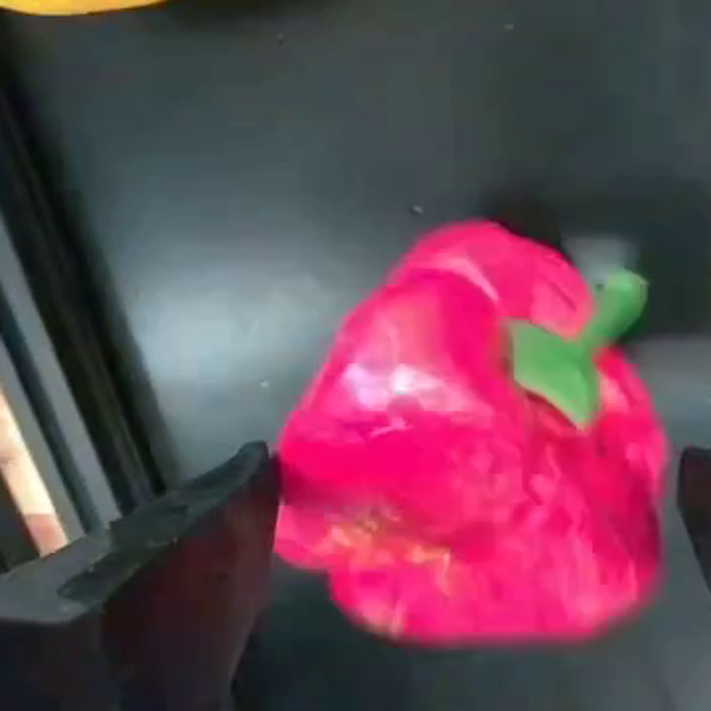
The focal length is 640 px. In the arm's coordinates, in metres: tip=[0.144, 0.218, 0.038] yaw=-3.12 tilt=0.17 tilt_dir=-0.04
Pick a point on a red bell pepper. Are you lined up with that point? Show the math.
Red bell pepper: at (467, 443)
Spot straight below the gripper: (483, 472)
Error right in the image ≈ -0.002 m
Error up in the image ≈ 0.010 m
Image right, in the arm's axes = (cos(yaw), sin(yaw)) = (cos(-3.12), sin(-3.12)) = (-1.000, -0.022)
Image up, in the arm's axes = (-sin(yaw), cos(yaw)) = (0.022, -1.000)
Move = error right * image right + error up * image up = -0.002 * (-1.000, -0.022) + 0.010 * (0.022, -1.000) = (0.002, -0.010) m
New position = tip + move = (0.144, 0.218) + (0.002, -0.010) = (0.146, 0.208) m
Distance to move = sqrt(0.002^2 + (-0.010)^2) = 0.010 m
Lined up (within 0.02 m)? 0.010 < 0.02, so yes
